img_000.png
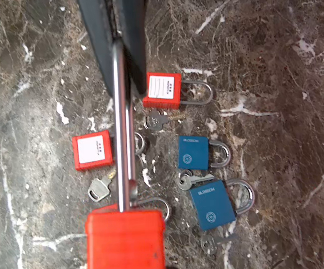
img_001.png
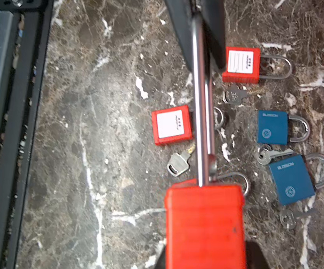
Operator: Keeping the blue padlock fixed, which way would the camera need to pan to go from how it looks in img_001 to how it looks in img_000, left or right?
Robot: right
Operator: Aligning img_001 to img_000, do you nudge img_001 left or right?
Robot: left
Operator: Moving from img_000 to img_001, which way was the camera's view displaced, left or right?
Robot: left
